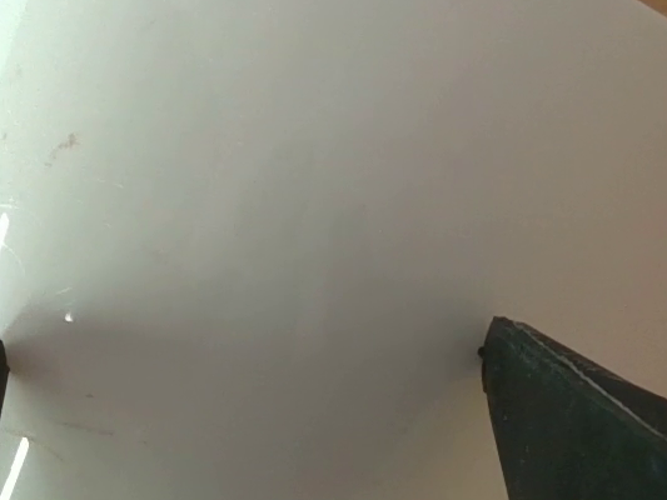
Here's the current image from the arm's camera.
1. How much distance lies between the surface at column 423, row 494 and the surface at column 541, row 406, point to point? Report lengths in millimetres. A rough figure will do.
37 mm
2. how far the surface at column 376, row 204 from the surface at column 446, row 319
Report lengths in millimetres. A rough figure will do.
24 mm
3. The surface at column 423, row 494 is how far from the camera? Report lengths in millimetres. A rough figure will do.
148 mm
